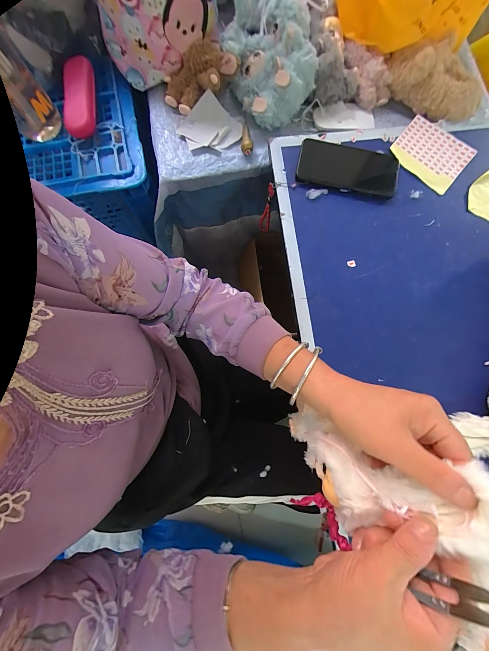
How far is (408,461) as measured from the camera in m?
0.202

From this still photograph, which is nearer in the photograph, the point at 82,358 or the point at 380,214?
the point at 82,358

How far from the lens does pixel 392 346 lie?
0.406 meters

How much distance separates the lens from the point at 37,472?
0.211 metres

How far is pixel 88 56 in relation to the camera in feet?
1.548

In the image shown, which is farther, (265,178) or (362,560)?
(265,178)

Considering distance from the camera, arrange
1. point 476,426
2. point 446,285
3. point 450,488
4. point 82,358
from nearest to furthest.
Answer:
point 450,488, point 82,358, point 476,426, point 446,285

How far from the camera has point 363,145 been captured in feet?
1.502

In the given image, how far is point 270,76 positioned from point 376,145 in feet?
0.702

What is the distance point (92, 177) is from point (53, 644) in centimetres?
58.4

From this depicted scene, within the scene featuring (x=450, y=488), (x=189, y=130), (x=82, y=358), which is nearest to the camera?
(x=450, y=488)

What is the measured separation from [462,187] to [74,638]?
2.484ft

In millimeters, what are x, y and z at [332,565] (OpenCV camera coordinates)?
(71, 194, 214)

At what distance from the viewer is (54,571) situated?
259 mm

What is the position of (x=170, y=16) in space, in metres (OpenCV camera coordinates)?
(-0.112, -0.466, 0.399)

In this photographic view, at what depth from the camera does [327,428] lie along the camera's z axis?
28.3 cm

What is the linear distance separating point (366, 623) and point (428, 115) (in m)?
0.691

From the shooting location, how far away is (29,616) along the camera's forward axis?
211 mm

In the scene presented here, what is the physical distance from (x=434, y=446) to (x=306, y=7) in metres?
0.652

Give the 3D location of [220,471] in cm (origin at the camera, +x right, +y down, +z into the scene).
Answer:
(-4.2, 25.8, 46.8)

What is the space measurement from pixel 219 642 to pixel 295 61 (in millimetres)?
745

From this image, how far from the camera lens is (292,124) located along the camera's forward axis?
0.495 m

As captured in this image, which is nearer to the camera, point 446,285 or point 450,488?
point 450,488
